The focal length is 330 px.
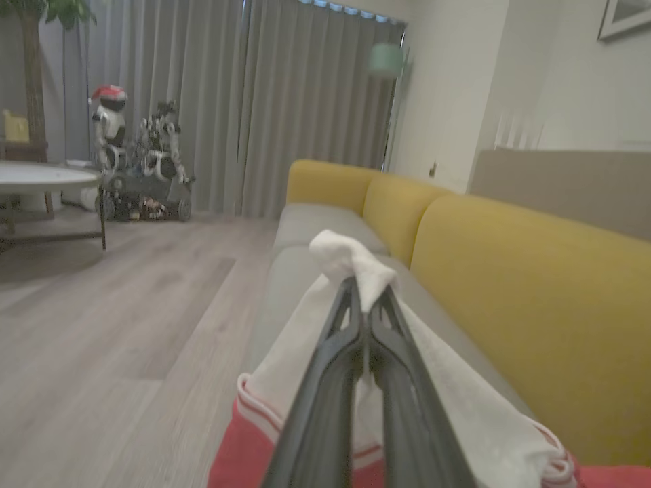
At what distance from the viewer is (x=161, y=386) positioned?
3.403 ft

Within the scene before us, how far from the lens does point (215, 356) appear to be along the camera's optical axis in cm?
121.8

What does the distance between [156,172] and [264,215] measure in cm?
105.5

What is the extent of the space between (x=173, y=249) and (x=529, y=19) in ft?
7.759

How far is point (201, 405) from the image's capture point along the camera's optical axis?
0.980 meters

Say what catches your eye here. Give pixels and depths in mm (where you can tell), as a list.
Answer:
- garment [464, 407]
- round table [4, 178]: 1484 mm
- wooden floor [98, 326]: 1319 mm

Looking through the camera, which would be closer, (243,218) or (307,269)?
(307,269)

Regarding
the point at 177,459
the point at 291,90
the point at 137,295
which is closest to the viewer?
the point at 177,459

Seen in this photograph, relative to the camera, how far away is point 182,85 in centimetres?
326.6

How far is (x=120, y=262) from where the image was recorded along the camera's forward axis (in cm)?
194.6

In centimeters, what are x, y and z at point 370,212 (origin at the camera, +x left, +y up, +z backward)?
(-32.3, 22.3, -234.4)

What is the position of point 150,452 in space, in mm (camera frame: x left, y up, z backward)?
(425, -507, -813)

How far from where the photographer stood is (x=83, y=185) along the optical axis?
169.0 centimetres

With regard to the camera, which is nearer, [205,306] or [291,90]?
[205,306]

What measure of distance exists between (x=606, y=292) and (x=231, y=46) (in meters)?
3.573

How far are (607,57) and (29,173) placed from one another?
2.578m

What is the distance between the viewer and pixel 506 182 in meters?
1.346

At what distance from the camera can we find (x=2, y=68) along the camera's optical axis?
98.59 inches
